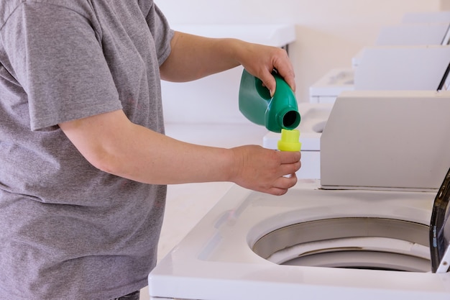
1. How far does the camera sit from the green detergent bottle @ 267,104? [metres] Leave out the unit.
2.137
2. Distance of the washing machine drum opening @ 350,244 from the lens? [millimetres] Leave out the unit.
2254
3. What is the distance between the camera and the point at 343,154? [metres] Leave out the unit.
2.295
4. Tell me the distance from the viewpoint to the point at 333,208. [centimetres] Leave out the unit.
222.5
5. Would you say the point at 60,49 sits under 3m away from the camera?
yes
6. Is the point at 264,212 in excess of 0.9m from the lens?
yes
